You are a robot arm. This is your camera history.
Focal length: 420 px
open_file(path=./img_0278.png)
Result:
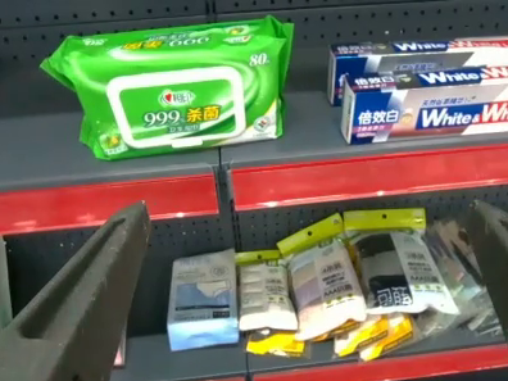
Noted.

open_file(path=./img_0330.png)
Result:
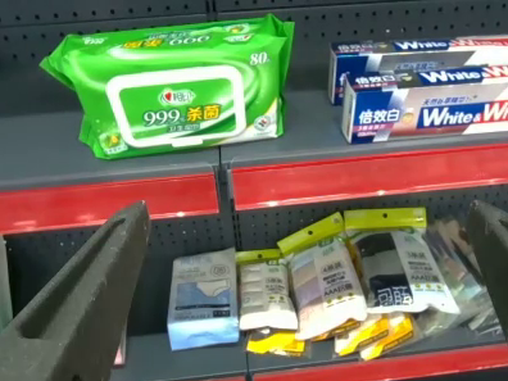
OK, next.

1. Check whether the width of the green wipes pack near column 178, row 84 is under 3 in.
No.
